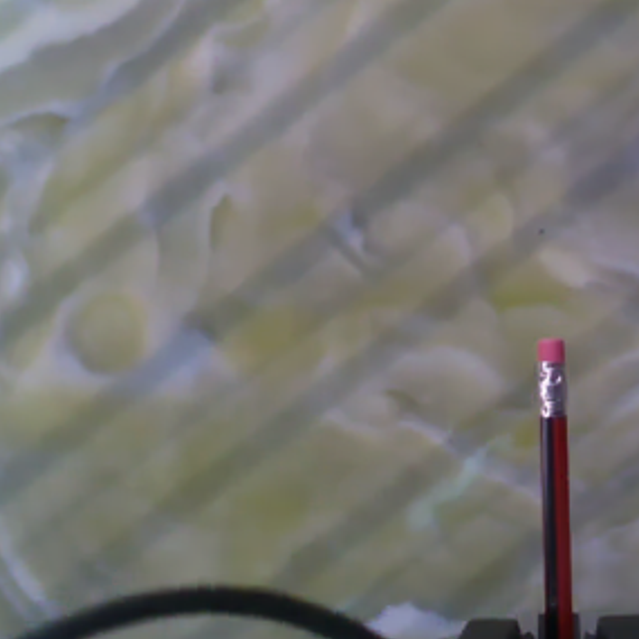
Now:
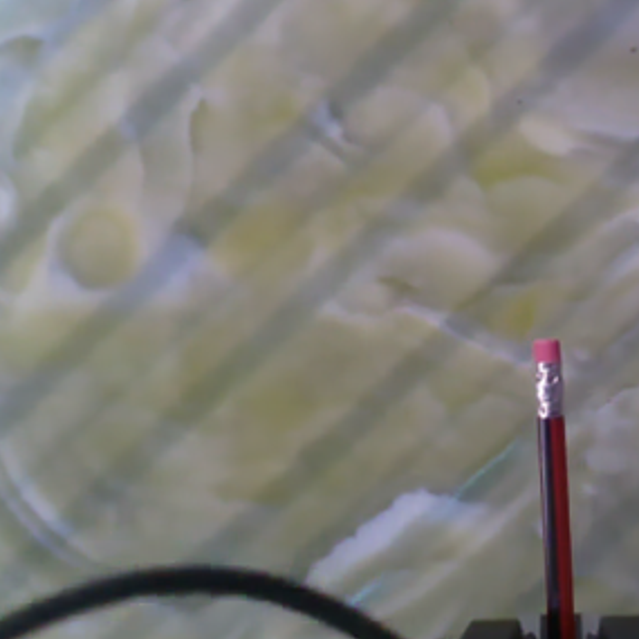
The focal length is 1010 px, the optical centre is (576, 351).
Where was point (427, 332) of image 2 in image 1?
[427, 449]
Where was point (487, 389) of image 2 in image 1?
[482, 509]
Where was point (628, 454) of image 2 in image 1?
[616, 589]
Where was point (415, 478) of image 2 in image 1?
[403, 592]
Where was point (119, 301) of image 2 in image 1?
[124, 387]
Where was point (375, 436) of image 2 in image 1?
[367, 546]
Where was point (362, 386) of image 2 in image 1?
[358, 496]
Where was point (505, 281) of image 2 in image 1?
[510, 406]
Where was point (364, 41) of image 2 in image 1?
[392, 154]
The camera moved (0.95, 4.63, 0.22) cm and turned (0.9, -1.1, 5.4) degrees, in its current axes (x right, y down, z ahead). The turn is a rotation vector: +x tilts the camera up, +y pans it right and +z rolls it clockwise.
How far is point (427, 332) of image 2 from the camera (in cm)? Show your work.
Same point in image 1: (427, 449)
Lens distortion: small
Without the rotation = (427, 449) rotated by (-0.9, 1.1, -5.4) degrees = (457, 477)
Shift in y = 477 - 332 = 145 px
Pixels from centre = 477 - 351 = 126 px
Depth = (focal length * move down - pixels from centre * move ahead) / shift = (1010 * 4.63 - 126 * 0.22) / 145 = (4676.3 - 27.72) / 145 = 4648.58 / 145 = 32.1 cm
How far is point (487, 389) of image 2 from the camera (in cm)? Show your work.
Same point in image 1: (482, 509)
Lens distortion: small
Without the rotation = (482, 509) rotated by (-0.9, 1.1, -5.4) degrees = (517, 532)
Shift in y = 532 - 389 = 143 px
Pixels from centre = 532 - 351 = 181 px
Depth = (focal length * move down - pixels from centre * move ahead) / shift = (1010 * 4.63 - 181 * 0.22) / 143 = (4676.3 - 39.82) / 143 = 4636.48 / 143 = 32.4 cm
